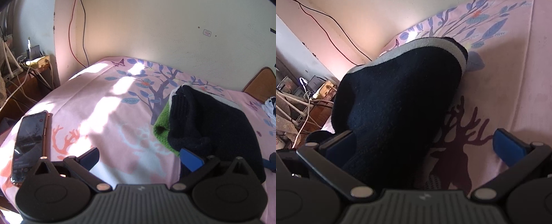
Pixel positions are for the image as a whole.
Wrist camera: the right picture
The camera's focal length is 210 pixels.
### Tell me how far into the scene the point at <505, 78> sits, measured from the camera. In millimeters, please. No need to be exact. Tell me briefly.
179 mm from the camera.

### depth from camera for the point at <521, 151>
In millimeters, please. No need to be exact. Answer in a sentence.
Its depth is about 91 mm.

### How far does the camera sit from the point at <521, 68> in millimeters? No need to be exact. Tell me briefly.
About 175 mm from the camera.

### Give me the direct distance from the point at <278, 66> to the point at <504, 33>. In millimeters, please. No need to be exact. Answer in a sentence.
I get 1057 mm.

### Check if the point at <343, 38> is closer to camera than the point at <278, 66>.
Yep

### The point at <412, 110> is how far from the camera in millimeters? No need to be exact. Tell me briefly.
160 mm.

